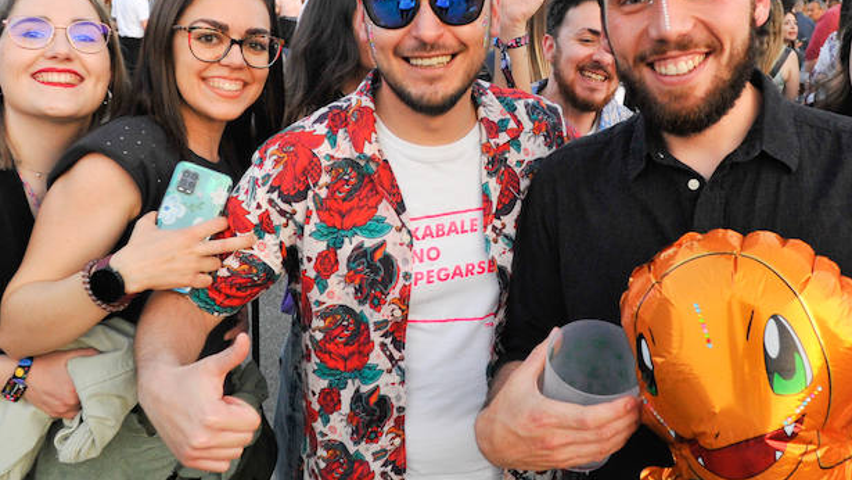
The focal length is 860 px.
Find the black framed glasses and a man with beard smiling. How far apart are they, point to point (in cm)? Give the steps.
Black framed glasses: pixel (406, 4), depth ≈ 112.8 cm
Man with beard smiling: pixel (395, 348), depth ≈ 111.7 cm
Difference in the image plane ≈ 45.1 cm
Depth difference = 112.8 − 111.7 = 1.1 cm
Distance = √(difference in the image plane² + depth difference²) = √(45.1² + 1.1²) = 45.1 cm
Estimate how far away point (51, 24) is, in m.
1.218
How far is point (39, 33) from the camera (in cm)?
121.0
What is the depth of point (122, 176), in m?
1.122
